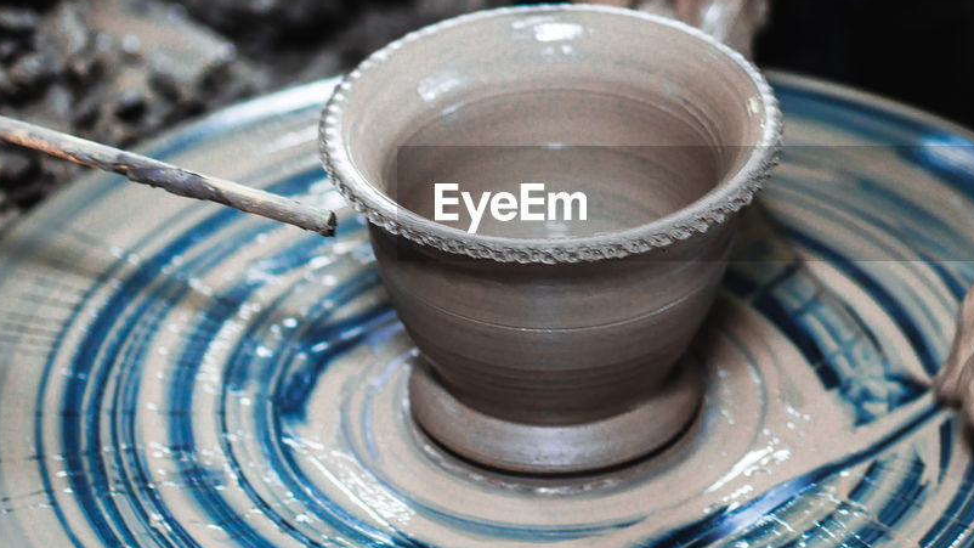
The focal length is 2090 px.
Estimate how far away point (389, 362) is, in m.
0.72
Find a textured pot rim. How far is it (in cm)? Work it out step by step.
Pixel: (567, 248)
Edges: (324, 167), (773, 167)
Span in pixels = 773 − 324 = 449 px
Real span ≈ 13.0 cm
Depth = focal length × real span / span in pixels = 2090 × 13.0 / 449 = 60.5 cm
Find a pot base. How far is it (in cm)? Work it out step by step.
Pixel: (553, 440)
Edges: (423, 428), (686, 428)
Span in pixels = 686 − 423 = 263 px
Real span ≈ 8.5 cm
Depth = focal length × real span / span in pixels = 2090 × 8.5 / 263 = 67.5 cm
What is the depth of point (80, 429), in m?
0.67
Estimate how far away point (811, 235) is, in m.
0.77
